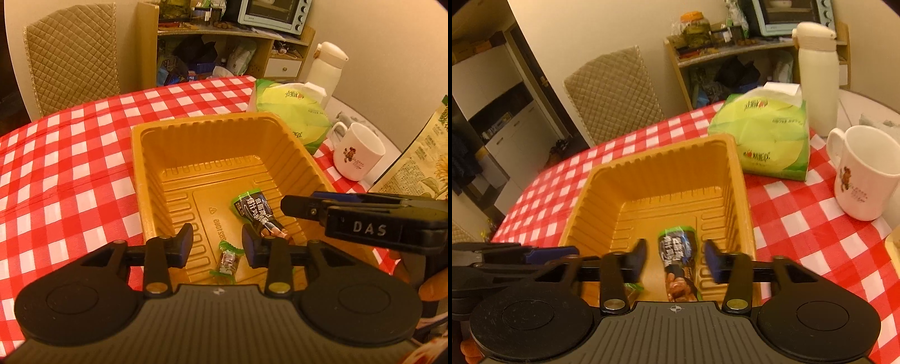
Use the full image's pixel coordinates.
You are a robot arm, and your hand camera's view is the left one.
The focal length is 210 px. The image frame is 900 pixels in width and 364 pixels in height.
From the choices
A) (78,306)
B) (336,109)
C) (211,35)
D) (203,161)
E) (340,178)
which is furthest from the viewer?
(211,35)

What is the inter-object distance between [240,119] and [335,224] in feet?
0.668

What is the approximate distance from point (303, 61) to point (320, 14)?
340 millimetres

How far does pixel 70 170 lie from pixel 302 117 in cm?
37.2

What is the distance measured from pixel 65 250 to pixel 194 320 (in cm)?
23.1

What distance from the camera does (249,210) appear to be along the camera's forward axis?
247 mm

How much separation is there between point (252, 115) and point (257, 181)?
0.318 feet

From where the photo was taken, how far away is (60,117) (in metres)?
0.321

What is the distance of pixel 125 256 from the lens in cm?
8.3

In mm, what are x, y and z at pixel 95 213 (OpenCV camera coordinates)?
(-155, 45, 227)

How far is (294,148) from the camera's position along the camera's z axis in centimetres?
26.9

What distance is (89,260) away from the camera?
0.072 meters

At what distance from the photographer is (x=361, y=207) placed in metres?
0.115

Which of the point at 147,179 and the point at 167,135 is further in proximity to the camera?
the point at 167,135

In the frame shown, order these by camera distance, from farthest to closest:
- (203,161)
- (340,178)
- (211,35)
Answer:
(211,35) > (340,178) > (203,161)

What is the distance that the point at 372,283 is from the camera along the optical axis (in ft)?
0.166

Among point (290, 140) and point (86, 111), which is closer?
point (290, 140)

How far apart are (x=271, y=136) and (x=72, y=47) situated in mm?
910

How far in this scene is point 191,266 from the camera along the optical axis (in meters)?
0.211

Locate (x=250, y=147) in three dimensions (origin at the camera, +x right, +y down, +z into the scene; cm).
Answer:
(4.9, -4.6, 31.9)

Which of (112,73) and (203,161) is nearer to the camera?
(203,161)

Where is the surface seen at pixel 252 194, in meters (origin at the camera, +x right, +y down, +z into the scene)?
(0.042, 0.022, 0.256)

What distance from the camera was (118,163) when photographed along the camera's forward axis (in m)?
0.280
